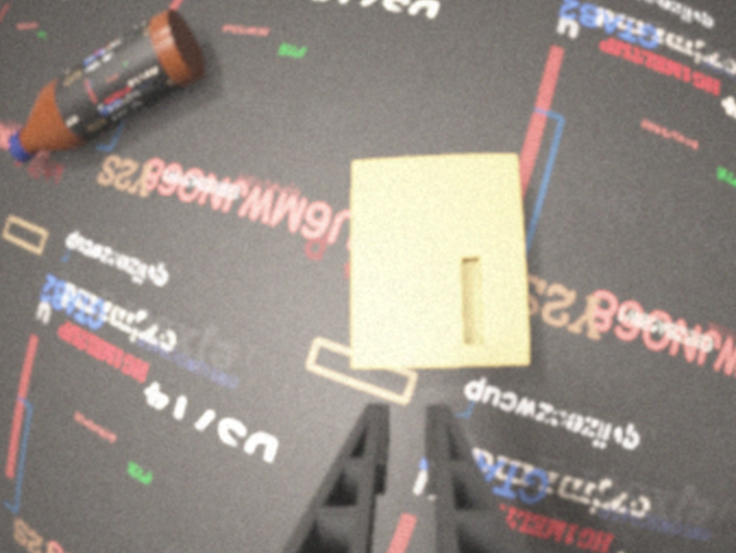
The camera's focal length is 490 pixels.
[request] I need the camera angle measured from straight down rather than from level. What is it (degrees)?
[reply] ~14°.
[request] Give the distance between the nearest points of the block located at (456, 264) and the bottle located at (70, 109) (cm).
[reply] ~15.3 centimetres.
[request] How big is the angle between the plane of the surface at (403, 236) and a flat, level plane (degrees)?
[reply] ~0°.
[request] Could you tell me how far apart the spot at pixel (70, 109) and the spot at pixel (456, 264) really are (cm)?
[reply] ~30.9 centimetres.
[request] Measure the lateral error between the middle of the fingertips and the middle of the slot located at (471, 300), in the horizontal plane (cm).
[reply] ~5.6 centimetres.
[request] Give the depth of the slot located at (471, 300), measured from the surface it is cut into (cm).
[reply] ~1.7 centimetres.
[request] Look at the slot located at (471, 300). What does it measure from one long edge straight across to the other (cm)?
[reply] ~1.1 centimetres.
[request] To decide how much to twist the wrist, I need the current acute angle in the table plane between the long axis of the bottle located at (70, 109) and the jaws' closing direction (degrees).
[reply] ~21°.
